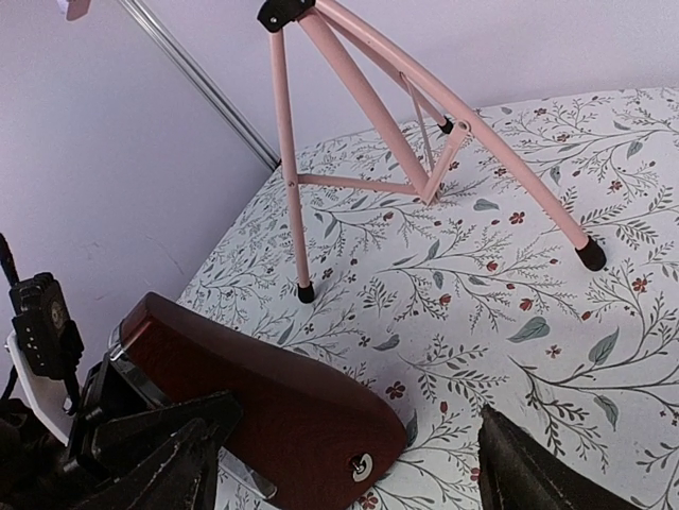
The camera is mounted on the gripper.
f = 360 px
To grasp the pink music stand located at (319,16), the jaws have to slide left.
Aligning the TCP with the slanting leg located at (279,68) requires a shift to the left.
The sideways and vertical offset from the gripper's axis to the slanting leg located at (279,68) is 0.051 meters left and 0.110 meters up.
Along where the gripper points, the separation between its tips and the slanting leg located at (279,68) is 0.250 meters.
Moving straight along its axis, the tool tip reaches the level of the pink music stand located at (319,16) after 0.243 meters.
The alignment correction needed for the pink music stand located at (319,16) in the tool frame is 0.017 meters left and 0.153 meters up.
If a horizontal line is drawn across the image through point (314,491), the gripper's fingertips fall above it.
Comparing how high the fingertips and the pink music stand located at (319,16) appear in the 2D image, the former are lower.
